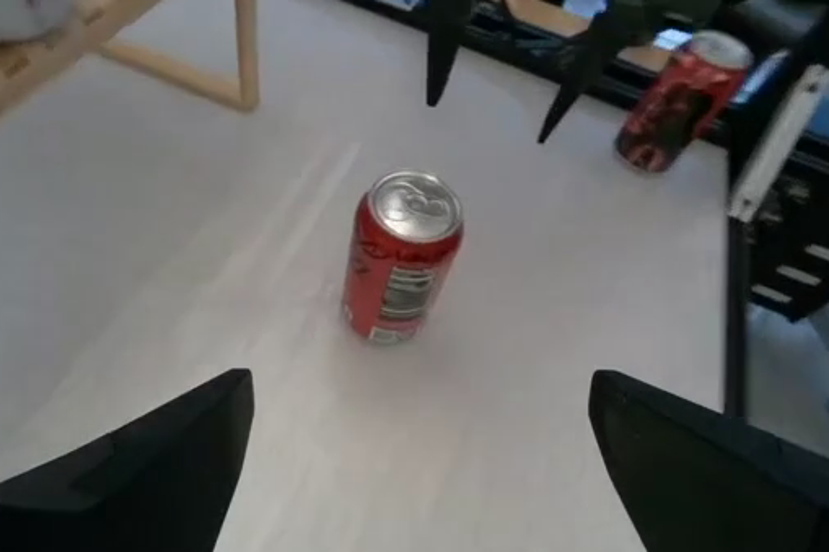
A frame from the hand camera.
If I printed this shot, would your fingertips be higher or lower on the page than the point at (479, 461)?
higher

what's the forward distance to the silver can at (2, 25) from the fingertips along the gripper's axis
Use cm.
17 centimeters

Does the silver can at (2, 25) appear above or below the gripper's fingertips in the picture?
above

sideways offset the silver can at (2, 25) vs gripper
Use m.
0.18 meters left

